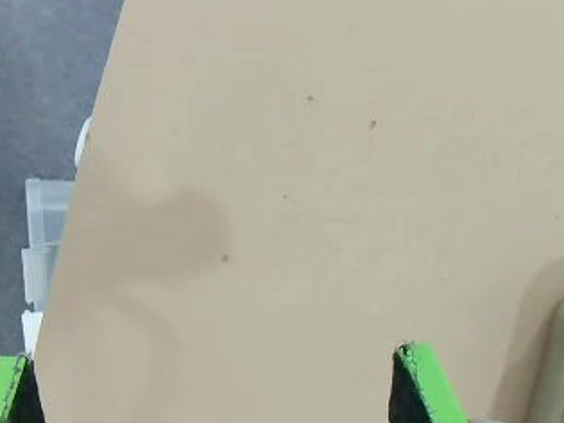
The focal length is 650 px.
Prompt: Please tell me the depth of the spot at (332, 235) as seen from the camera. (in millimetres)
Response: Close to 309 mm.

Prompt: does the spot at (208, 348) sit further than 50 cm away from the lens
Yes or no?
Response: no

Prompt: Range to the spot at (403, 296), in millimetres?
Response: 319 mm from the camera.

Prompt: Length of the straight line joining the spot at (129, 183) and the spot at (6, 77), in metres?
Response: They're about 0.920 m apart.

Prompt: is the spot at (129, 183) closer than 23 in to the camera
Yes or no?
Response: yes

